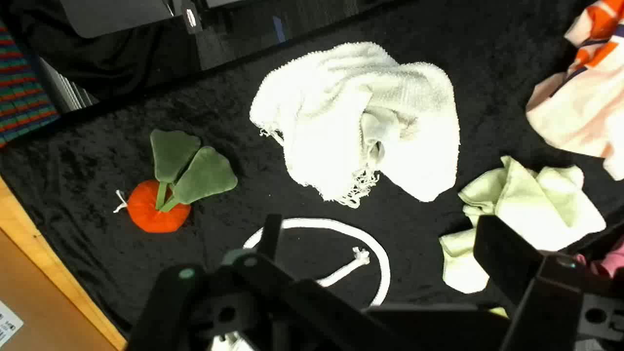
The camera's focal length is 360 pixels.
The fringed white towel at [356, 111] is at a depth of 39.9 cm.
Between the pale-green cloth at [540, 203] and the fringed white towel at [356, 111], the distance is 24.8 cm.
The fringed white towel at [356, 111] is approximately 24.8 cm in width.
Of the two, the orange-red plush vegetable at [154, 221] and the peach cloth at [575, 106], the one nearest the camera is the peach cloth.
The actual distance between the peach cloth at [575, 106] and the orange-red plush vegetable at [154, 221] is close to 52.3 cm.
